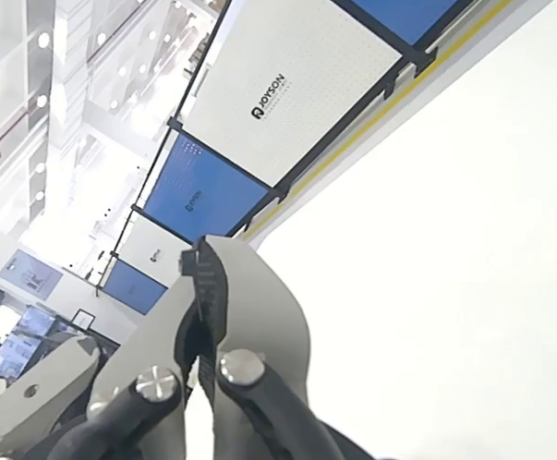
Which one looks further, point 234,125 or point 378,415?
point 234,125

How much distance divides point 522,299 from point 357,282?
0.161 m

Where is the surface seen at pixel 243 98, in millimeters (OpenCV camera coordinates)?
(-237, -831, 2791)

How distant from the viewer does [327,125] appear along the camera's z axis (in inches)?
110.18

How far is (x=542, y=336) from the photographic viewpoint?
22.1cm

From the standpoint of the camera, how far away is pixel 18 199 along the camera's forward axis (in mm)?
6883

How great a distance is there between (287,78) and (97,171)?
5.820 m

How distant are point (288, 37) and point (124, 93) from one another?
621.8cm

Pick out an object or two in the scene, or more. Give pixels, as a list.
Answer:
- zip tie (196, 265)

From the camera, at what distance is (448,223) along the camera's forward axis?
0.339 m

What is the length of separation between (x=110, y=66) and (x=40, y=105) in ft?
4.927

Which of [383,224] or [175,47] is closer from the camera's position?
[383,224]

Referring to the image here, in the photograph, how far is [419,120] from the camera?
19.39 inches

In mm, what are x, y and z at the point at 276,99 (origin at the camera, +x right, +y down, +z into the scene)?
(-26, -800, 2749)

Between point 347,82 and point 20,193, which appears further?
point 20,193

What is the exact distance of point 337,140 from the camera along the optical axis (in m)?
2.856

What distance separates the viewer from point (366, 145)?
242.5cm

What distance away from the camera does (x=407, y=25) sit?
91.11 inches
